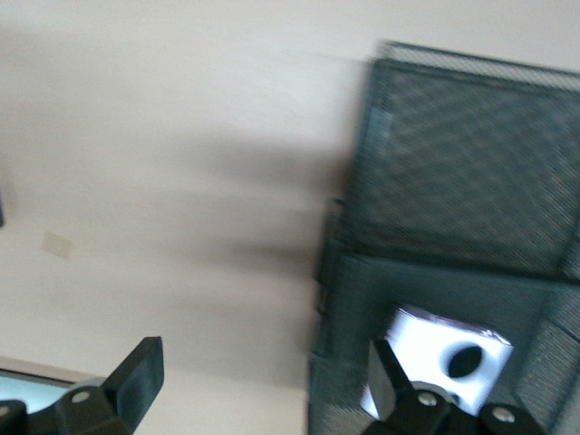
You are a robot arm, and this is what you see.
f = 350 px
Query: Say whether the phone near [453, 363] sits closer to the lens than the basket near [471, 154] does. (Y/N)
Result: Y
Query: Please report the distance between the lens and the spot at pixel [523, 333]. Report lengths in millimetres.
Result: Approximately 381 millimetres
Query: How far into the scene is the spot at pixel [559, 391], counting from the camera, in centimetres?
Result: Approximately 34.2 centimetres
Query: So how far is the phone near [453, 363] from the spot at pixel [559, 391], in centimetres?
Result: Approximately 20.2 centimetres
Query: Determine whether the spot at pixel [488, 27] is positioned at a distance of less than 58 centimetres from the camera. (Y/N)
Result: Y
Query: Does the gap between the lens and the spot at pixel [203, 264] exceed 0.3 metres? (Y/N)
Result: Y
